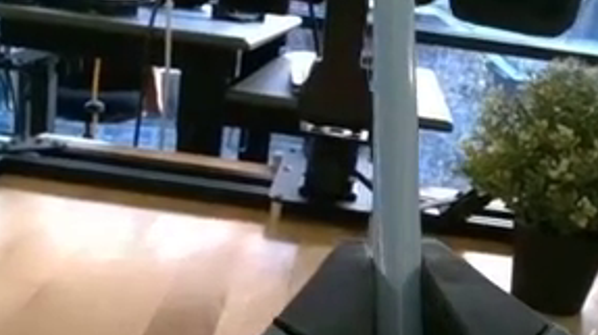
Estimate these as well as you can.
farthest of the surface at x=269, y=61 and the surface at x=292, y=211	surface at x=269, y=61
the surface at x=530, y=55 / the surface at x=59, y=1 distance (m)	2.75
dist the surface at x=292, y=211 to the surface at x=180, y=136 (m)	0.39
